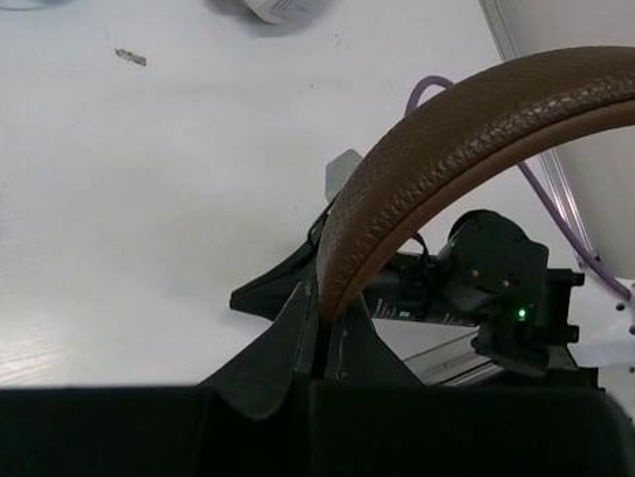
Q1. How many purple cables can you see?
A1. Just one.

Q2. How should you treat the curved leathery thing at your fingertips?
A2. Hold it with a gentle but steady grip so its stitched, leather-like covering isn't scratched or dented.

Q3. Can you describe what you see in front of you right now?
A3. I'm looking down at a white tabletop, with a curved brown leather-like band at the tips of my black gripper. A black robot arm with a small green light reaches in from the right, and a purple cable runs behind the band. Part of a white object shows at the top edge.

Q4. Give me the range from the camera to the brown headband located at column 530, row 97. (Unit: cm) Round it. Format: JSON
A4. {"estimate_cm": 10}

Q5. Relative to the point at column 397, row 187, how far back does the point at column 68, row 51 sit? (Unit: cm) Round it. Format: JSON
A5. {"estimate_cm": 43}

